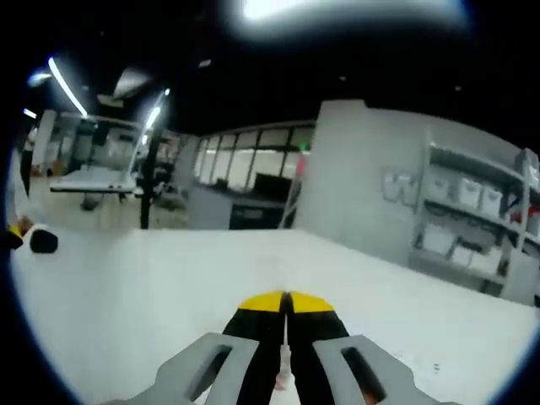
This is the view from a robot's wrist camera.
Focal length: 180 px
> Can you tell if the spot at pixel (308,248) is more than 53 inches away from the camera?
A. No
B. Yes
A
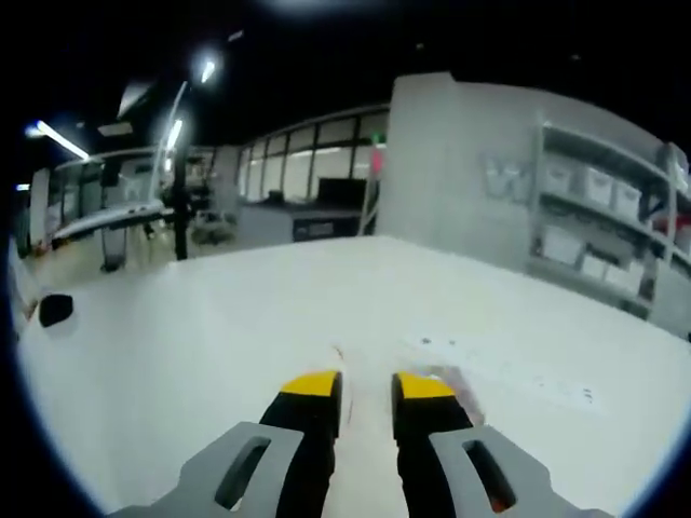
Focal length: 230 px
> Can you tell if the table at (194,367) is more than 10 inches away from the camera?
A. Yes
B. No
B
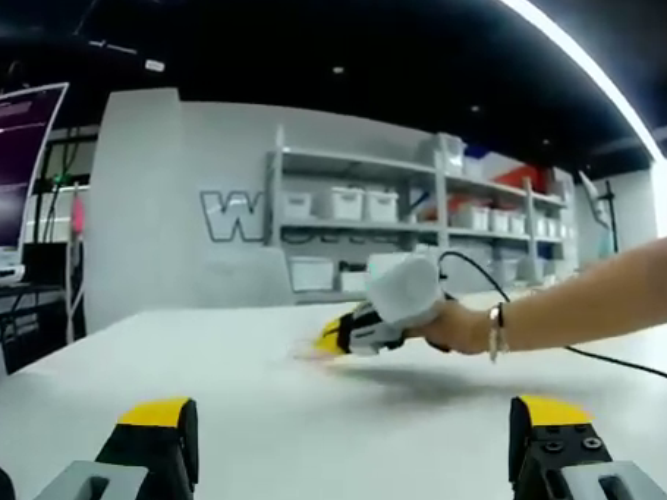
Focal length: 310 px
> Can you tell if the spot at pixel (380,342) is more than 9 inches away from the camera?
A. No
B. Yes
B
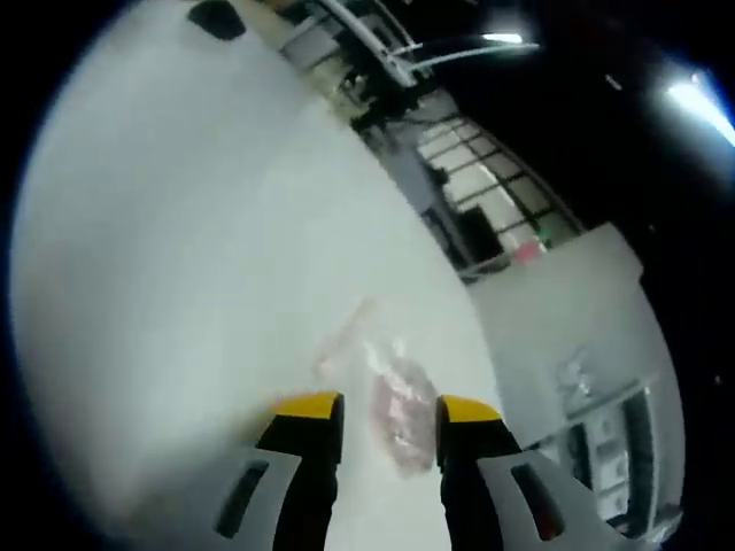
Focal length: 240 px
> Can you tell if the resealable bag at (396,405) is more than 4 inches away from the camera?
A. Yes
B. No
A
